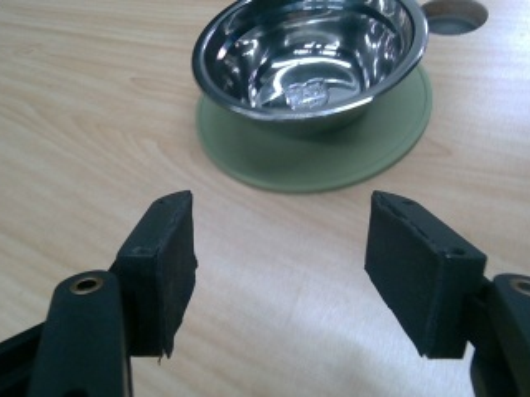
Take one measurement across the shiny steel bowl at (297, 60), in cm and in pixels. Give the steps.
Actual size ~ 12.4 cm
Opposite edges: (192, 65), (414, 65)
Size in the image = 414 - 192 = 222 px
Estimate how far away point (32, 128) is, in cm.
30.6
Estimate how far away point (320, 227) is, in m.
0.20
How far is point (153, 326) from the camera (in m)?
0.07
